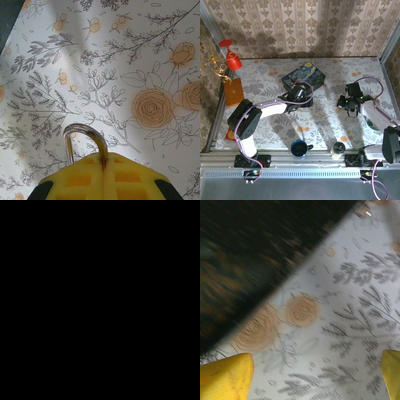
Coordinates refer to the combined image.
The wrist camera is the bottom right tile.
Are the gripper fingertips closer than 22 centimeters to the tin at x=233, y=262? Yes.
